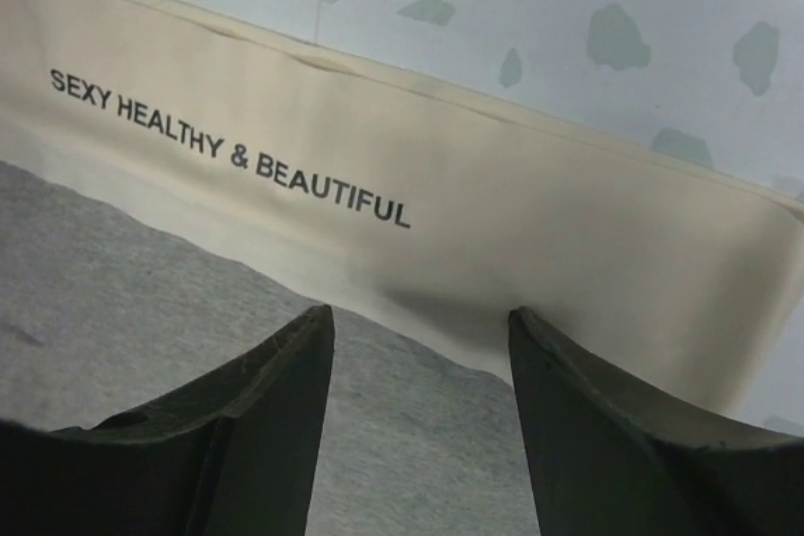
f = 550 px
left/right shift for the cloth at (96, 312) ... 13.1 centimetres left
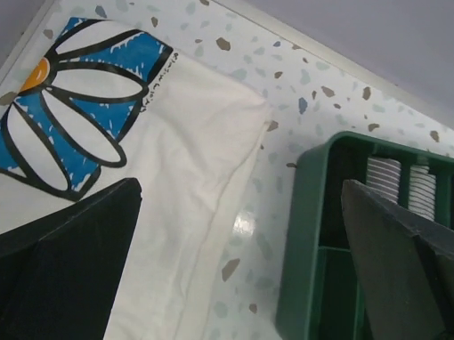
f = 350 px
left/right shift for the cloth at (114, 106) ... 13.7 centimetres left
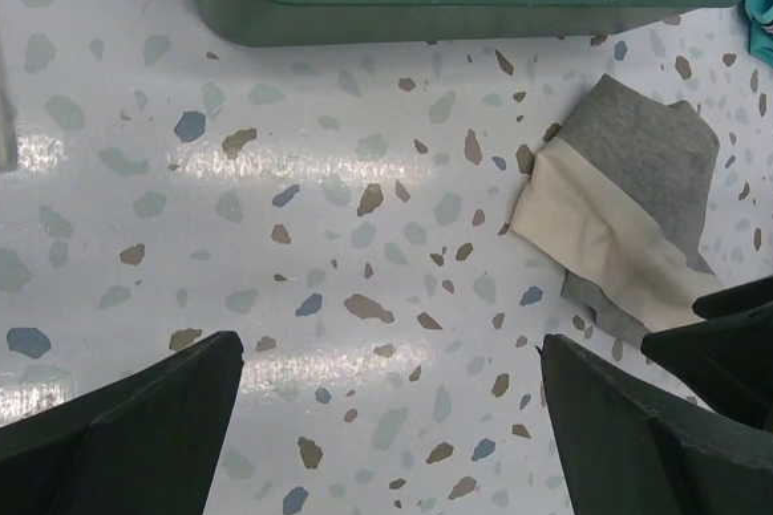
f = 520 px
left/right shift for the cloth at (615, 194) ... 13.2 centimetres right
